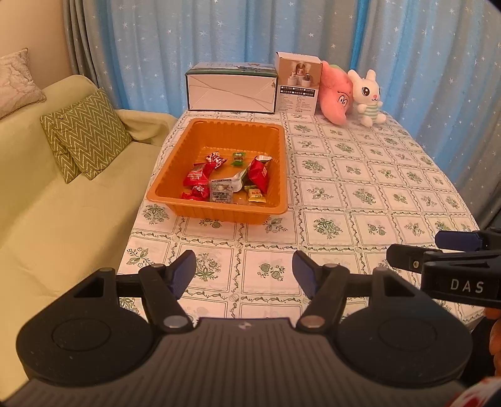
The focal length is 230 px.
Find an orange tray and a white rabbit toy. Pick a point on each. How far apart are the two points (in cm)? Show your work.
Orange tray: pixel (206, 136), depth ~ 52.9 cm
White rabbit toy: pixel (366, 89), depth ~ 60.7 cm
Offset across the image ~ 51.1 cm
Depth offset = 60.7 - 52.9 = 7.8 cm
Straight-line distance = sqrt(offset across the image**2 + depth offset**2) = sqrt(51.1**2 + 7.8**2) = 51.7 cm
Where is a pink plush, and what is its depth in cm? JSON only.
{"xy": [336, 86], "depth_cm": 64.6}
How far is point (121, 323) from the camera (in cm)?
5.4
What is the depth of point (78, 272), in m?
0.62
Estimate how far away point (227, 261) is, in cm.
33.8
